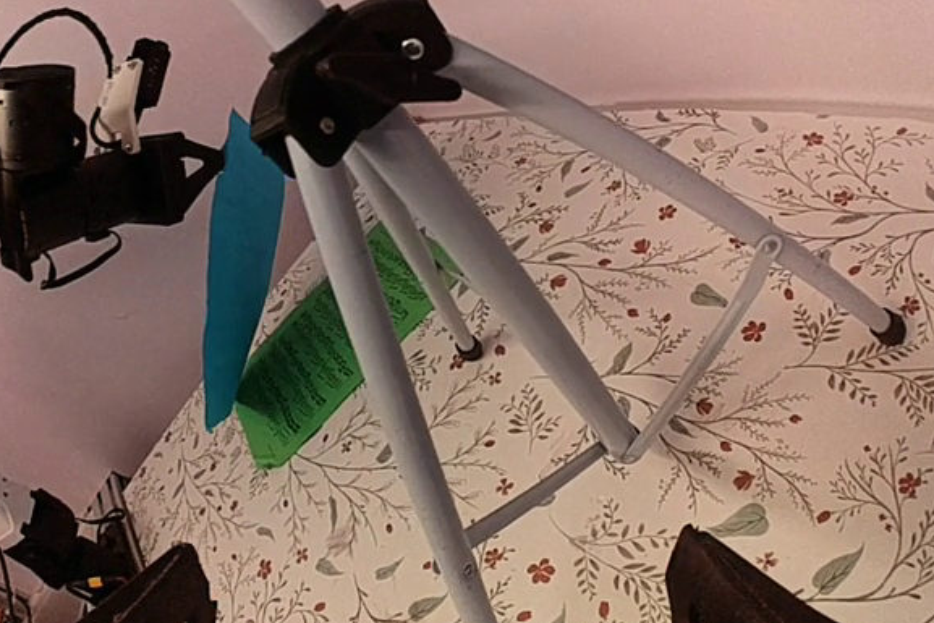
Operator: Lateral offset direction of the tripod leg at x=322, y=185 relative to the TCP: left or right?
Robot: left
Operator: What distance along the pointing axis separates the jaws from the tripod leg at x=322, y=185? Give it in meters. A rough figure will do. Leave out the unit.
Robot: 0.08
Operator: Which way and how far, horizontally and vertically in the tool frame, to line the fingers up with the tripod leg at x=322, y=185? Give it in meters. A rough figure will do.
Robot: 0.03 left; 0.05 up
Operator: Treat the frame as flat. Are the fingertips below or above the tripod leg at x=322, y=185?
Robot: below
